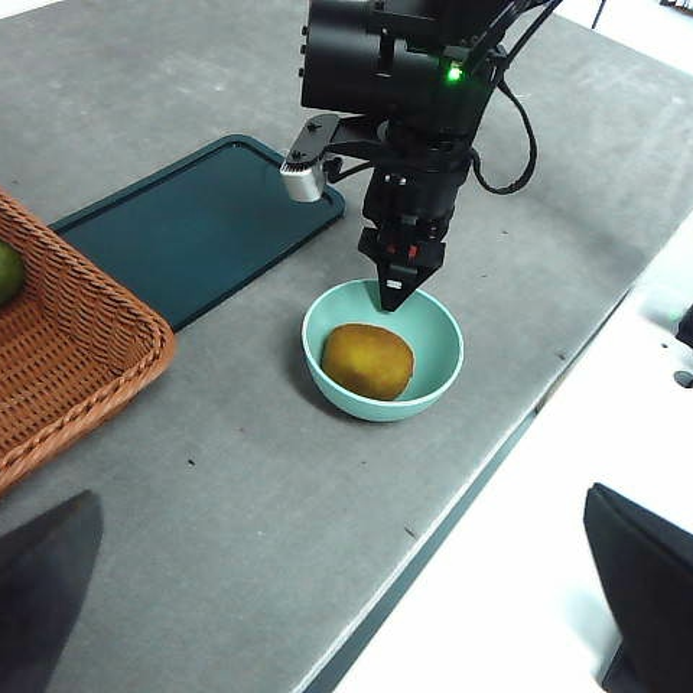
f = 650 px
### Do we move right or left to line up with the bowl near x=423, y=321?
right

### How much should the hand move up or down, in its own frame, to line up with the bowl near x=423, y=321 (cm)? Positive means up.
-9

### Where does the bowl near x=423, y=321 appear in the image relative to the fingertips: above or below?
above

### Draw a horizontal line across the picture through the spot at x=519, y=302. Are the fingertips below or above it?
below

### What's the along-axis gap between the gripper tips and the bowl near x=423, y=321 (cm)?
39

